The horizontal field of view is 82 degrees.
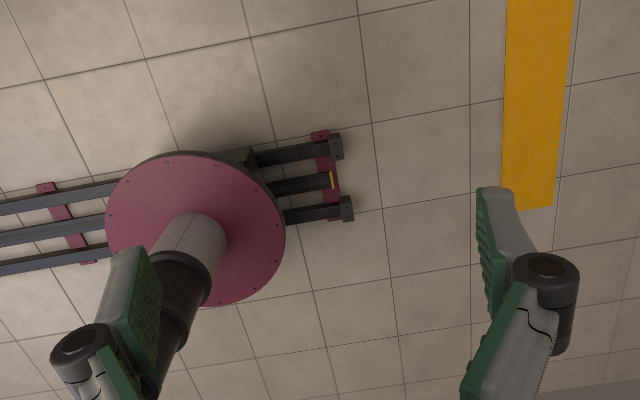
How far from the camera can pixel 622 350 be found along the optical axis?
1.589m

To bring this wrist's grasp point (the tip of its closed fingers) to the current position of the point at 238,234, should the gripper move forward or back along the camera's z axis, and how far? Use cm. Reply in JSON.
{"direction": "forward", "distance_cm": 81.9}

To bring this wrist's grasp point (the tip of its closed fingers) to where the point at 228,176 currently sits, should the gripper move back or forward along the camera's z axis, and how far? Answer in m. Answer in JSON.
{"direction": "forward", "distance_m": 0.746}

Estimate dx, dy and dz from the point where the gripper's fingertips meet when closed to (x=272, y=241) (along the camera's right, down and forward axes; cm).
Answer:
(-12.5, 9.5, 83.1)

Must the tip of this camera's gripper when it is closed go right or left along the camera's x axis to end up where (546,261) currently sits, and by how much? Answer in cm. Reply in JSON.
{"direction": "right", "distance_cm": 6.6}

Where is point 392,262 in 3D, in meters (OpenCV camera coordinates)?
(0.267, 0.230, 1.348)

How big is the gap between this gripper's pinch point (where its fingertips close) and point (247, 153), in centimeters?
86.6

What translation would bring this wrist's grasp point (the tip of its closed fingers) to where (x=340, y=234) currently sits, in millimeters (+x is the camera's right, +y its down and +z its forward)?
(76, 104, 1132)

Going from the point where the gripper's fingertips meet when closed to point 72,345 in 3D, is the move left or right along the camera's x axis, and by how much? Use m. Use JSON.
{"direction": "left", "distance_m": 0.066}

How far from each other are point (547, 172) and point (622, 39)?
41.6 cm

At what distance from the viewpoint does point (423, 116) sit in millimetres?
1116

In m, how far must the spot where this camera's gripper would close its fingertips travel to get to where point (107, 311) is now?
0.078

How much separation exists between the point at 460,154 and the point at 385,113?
28.5 centimetres

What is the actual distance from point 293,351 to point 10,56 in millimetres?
1372

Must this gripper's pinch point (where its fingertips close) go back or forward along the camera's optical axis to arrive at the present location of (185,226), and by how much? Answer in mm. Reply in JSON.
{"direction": "forward", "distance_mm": 723}

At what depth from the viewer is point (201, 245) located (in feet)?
2.766

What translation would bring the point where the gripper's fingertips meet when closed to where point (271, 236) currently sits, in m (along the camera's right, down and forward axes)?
(-0.127, 0.081, 0.824)

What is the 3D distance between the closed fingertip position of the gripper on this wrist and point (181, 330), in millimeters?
632

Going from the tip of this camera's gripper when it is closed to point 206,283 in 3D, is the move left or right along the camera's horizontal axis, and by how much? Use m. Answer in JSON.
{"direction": "left", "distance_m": 0.247}

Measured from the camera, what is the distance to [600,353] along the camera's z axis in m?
1.592
